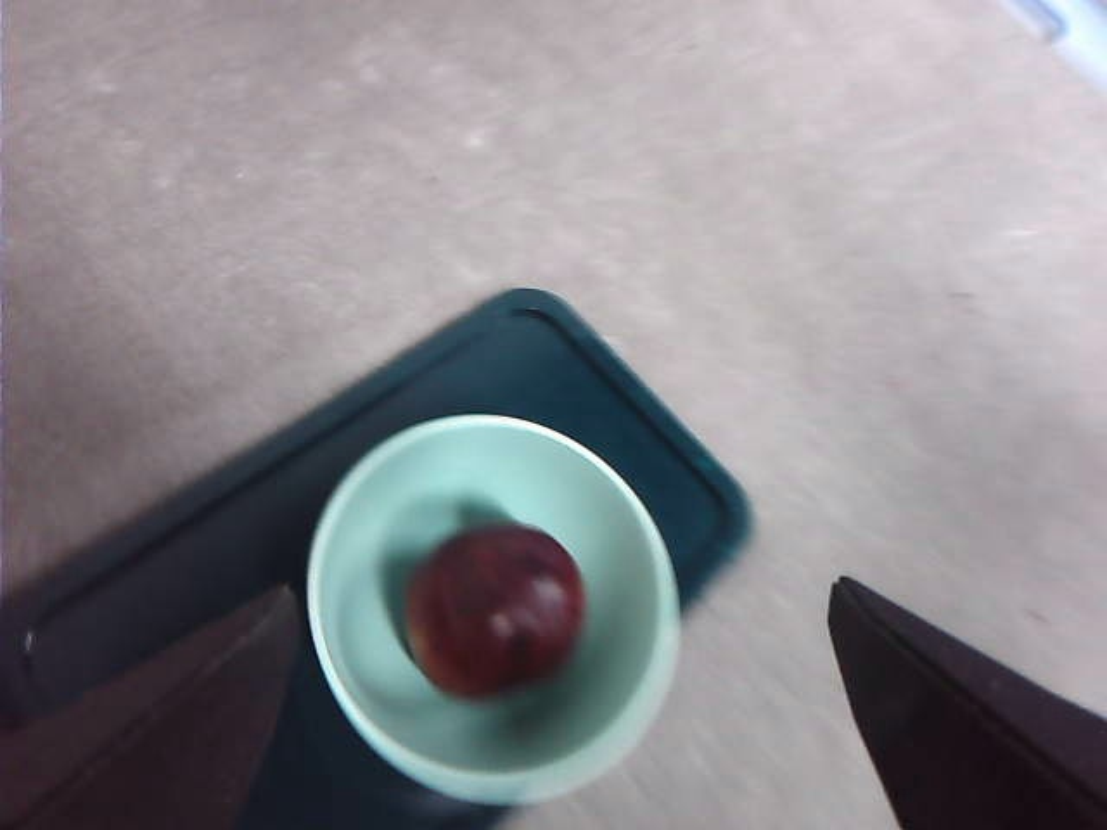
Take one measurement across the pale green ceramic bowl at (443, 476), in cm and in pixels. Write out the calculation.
True span ≈ 12.1 cm
Edge pixels: (333, 687), (655, 526)
Apparent span = √((655 − 333)² + (687 − 526)²) = 360 px
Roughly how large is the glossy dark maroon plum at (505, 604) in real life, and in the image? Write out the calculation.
True span ≈ 6.3 cm
Edge pixels: (408, 637), (580, 579)
Apparent span = √((580 − 408)² + (637 − 579)²) = 182 px
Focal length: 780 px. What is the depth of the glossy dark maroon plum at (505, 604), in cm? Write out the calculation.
Distance from the camera = focal length × true span ÷ apparent span = 780 × 6.3 ÷ 182 = 27.0 cm
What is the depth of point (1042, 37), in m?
0.689
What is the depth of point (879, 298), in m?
0.470
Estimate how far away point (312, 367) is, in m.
0.339
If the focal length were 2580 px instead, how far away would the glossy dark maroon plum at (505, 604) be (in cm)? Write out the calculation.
Distance from the camera = focal length × true span ÷ apparent span = 2580 × 6.3 ÷ 182 = 89.3 cm
